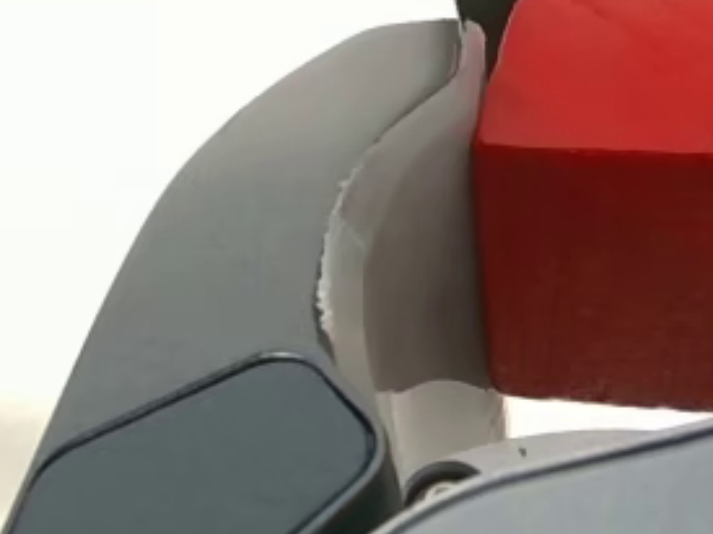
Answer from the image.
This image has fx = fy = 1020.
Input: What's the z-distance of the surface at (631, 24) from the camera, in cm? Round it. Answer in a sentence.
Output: The depth is 12 centimetres.
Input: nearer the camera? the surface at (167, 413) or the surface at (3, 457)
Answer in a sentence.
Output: It's the surface at (167, 413).
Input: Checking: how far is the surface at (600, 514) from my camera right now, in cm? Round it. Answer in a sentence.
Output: The surface at (600, 514) sits about 6 centimetres away.
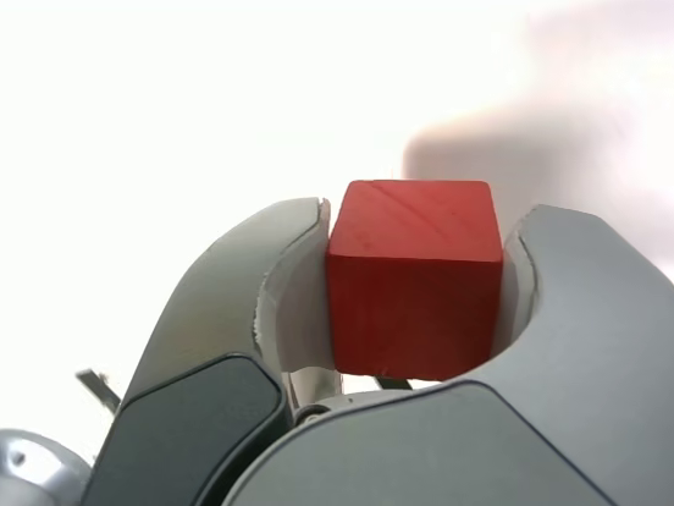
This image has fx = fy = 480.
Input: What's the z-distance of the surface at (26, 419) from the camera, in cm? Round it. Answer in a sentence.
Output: The depth is 35 centimetres.
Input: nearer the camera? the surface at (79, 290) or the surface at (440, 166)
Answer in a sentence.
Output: It's the surface at (440, 166).
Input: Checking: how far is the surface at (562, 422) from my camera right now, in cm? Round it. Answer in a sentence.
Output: The surface at (562, 422) sits about 6 centimetres away.
